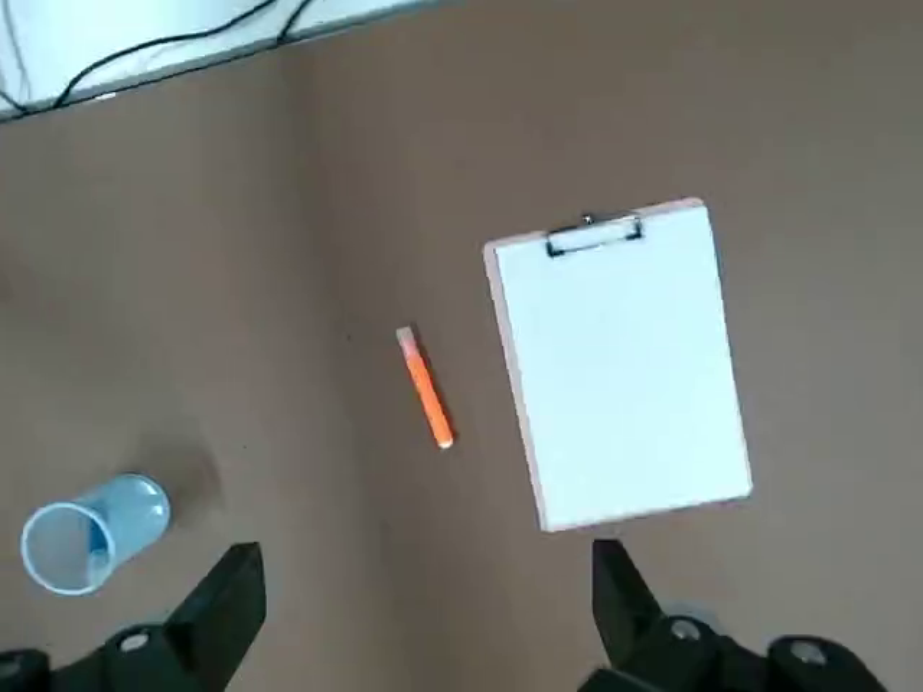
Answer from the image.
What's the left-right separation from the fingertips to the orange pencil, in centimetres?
Around 3.2 cm to the left.
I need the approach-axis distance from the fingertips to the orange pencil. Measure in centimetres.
Close to 42.3 cm.
